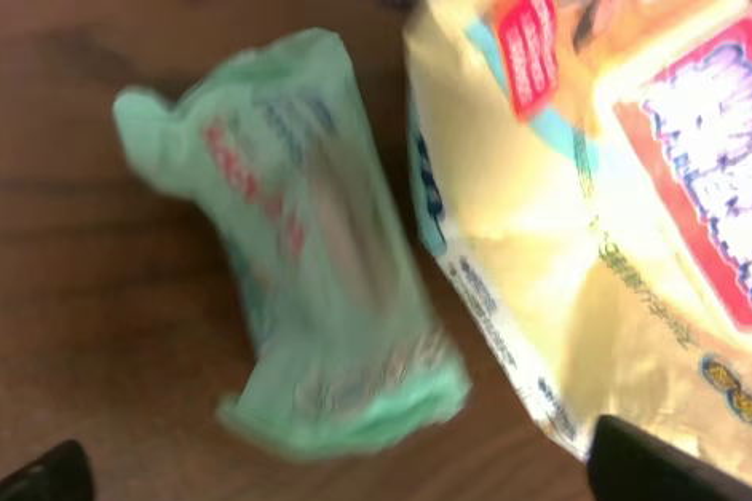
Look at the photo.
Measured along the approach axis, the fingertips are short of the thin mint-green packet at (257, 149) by 67 millimetres.
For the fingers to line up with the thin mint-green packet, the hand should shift 18 millimetres left.
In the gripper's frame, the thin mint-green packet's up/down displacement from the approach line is 47 millimetres up.
